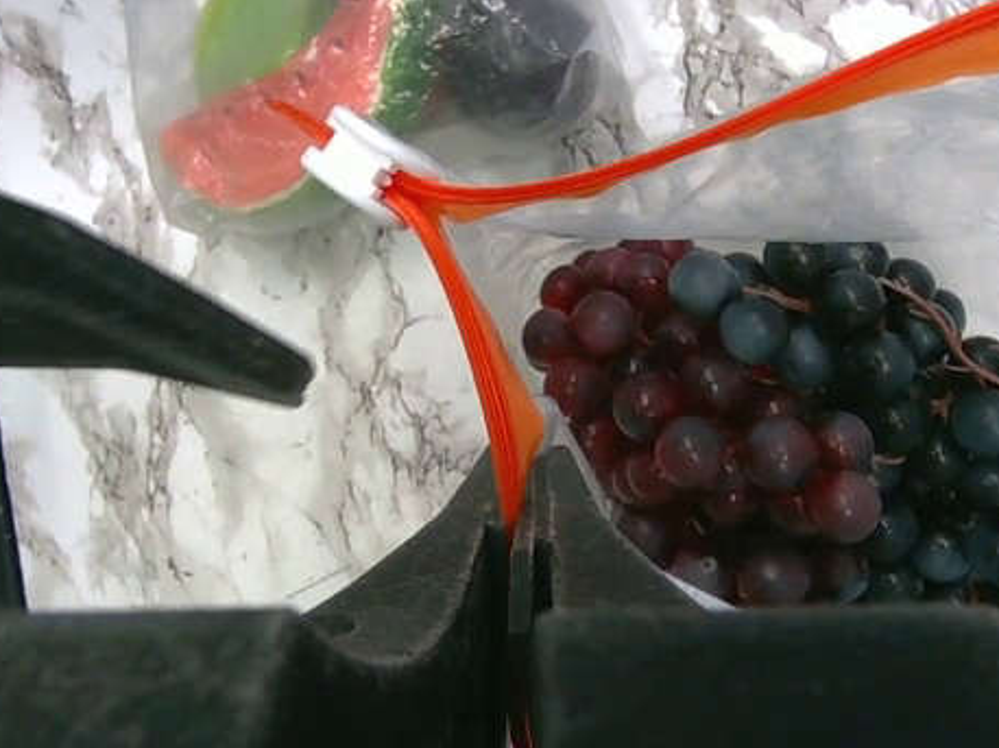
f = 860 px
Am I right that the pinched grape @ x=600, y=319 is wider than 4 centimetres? no
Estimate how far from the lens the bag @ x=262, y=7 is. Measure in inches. Around 14.7 inches.
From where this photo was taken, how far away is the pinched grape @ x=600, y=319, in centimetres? The depth is 22.8 centimetres.
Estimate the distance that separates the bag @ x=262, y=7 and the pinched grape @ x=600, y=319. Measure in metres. Best guess: 0.249 metres.
